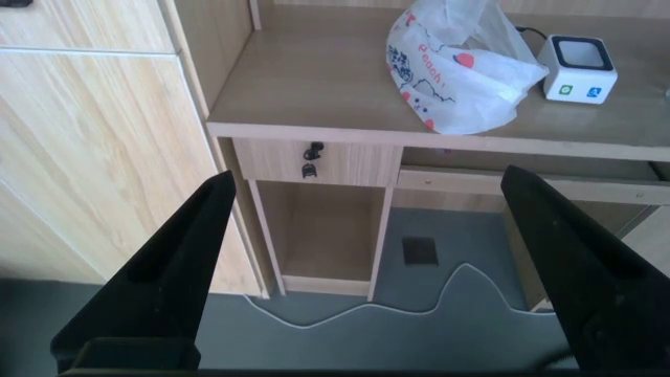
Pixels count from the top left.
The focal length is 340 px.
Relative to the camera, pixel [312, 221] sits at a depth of 1075 mm.
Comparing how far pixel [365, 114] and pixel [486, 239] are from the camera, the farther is pixel [486, 239].
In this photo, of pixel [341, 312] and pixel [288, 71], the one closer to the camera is pixel [288, 71].
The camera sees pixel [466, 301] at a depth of 1061 mm.
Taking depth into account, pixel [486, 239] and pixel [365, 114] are 834 mm apart.
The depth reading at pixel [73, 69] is 478 mm.
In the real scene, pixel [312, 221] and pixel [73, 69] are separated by 713 mm, point to point.
